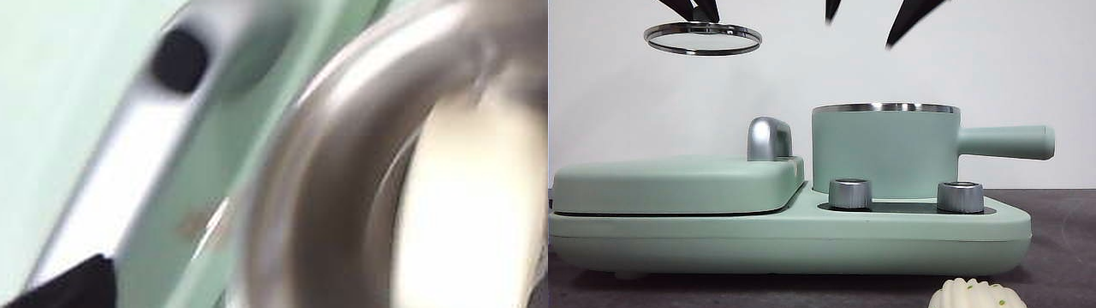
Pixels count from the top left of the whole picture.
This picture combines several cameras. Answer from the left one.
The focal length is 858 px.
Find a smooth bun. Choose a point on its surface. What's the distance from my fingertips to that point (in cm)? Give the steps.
Where the fingertips would meet: at (396, 278), depth ≈ 12.3 cm
Smooth bun: at (466, 213), depth ≈ 21.1 cm
Ahead = object depth - fingertip depth = 21.1 - 12.3 = 8.8 cm
Right of the fingertips ≈ 1.8 cm
Down from the fingertips ≈ 0.5 cm
Total distance = sqrt(ahead^2 + right^2 + down^2) = sqrt(8.8^2 + 1.8^2 + 0.5^2) = 9.0 cm
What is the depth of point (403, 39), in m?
0.201
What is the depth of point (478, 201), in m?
0.212
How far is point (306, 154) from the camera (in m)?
0.211
